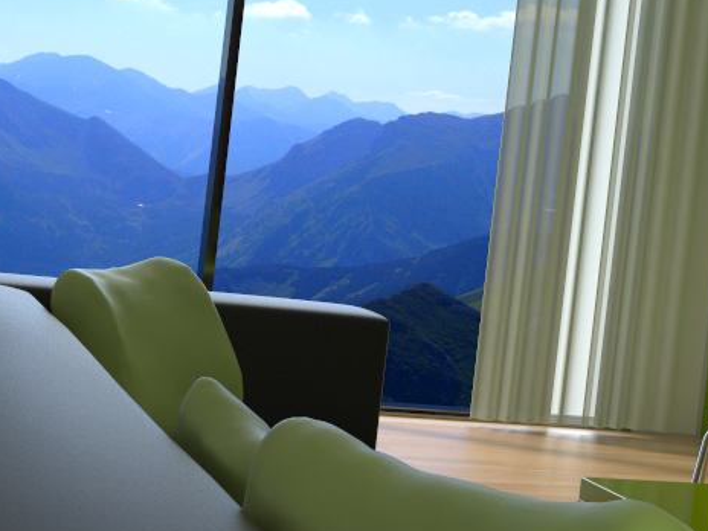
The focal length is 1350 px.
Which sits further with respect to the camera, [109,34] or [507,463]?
[109,34]

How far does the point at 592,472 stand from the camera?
4.82m

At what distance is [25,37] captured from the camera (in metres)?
10.8

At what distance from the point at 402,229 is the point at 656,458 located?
640cm

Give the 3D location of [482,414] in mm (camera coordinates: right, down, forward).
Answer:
(510, 589, 5484)

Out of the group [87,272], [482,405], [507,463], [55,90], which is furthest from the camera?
[55,90]

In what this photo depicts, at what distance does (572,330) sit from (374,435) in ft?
9.06

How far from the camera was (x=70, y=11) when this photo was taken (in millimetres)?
10957

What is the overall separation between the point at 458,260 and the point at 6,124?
3.92 meters

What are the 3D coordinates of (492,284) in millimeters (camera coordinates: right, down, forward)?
(549, 73, 5472)

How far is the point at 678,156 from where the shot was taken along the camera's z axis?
5701mm

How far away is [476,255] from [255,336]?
8.72 meters

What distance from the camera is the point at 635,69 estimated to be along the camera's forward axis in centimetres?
557

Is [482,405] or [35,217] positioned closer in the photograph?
[482,405]

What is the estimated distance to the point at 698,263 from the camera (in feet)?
18.9

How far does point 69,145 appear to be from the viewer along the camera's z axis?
11060mm

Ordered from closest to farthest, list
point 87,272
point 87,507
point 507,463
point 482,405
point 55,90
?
1. point 87,507
2. point 87,272
3. point 507,463
4. point 482,405
5. point 55,90

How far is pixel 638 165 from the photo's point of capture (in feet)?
18.5

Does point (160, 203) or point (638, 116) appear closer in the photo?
point (638, 116)

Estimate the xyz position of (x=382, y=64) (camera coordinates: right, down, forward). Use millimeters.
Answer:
(239, -1707, 11465)

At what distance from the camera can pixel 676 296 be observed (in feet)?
18.7

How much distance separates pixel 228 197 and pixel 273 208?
1.32 ft

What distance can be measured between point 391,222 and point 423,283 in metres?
0.58
